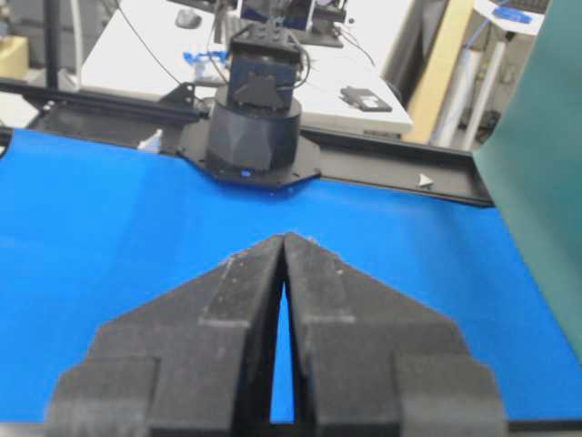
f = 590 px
**Camera-to-spot at [220, 181] range, in cm?**
78.6

**camera to the black frame rail at [409, 167] distance pls
I need it in cm.**
96.1

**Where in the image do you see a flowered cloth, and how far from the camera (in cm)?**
Not in view

